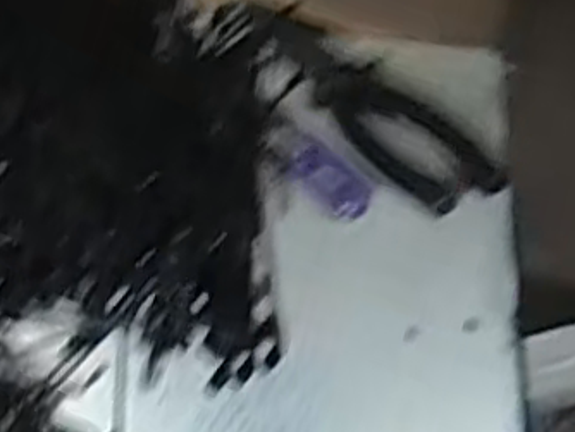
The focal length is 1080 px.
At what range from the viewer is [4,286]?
14.56 inches

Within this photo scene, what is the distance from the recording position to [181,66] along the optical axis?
1.770 feet

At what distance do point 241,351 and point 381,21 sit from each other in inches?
10.34

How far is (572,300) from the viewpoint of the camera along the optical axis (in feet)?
5.346

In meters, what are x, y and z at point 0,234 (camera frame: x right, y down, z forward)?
(-0.100, 0.007, 0.371)

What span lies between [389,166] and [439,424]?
0.146 meters

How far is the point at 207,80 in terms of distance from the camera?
531mm

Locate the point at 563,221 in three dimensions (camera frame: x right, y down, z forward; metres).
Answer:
(0.413, 0.008, 1.633)

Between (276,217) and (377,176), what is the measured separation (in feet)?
0.185

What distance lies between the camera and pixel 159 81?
19.72 inches

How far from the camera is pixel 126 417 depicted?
1.207ft

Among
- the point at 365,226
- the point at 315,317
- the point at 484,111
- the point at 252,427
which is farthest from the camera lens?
the point at 484,111

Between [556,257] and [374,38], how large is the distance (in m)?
1.153

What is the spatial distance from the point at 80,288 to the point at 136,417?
0.049 m

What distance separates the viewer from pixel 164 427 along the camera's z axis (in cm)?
36.6

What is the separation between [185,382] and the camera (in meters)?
0.381

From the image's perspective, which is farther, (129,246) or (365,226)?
(365,226)

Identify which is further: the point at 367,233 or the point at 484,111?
the point at 484,111

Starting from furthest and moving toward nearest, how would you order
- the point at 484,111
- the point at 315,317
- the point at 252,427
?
the point at 484,111
the point at 315,317
the point at 252,427

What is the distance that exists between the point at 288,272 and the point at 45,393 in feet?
0.350

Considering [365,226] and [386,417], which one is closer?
[386,417]

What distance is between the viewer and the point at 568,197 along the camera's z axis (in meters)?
1.625

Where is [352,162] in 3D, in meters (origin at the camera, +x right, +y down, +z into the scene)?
(0.029, -0.024, 0.488)
